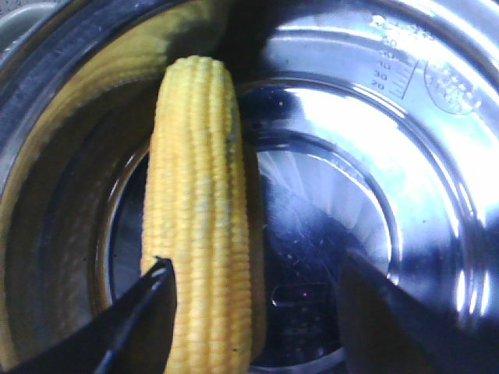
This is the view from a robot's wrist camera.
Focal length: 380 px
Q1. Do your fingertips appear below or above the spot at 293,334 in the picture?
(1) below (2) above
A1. (2) above

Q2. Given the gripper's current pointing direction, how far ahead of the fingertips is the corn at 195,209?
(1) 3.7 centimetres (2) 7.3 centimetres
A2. (1) 3.7 centimetres

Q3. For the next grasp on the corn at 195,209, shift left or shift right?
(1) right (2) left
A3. (2) left

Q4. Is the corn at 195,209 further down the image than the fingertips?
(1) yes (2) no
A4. (2) no

